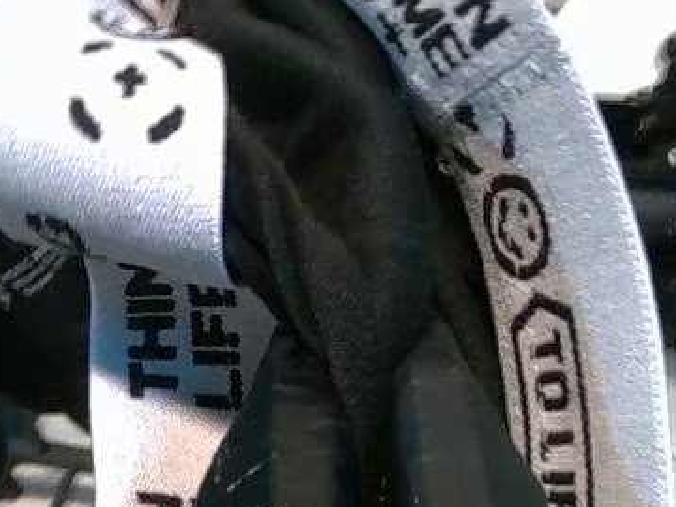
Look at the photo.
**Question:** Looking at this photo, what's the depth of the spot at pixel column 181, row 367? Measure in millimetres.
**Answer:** Approx. 118 mm

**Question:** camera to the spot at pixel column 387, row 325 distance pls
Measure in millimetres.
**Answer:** Approx. 76 mm

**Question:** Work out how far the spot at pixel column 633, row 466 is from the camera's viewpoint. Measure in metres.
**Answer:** Approx. 0.090 m

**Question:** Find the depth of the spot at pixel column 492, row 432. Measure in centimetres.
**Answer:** Approx. 7.1 cm

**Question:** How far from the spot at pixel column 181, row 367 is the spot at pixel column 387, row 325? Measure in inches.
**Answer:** Approx. 2.0 in

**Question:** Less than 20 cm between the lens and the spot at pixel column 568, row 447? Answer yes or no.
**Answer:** Yes

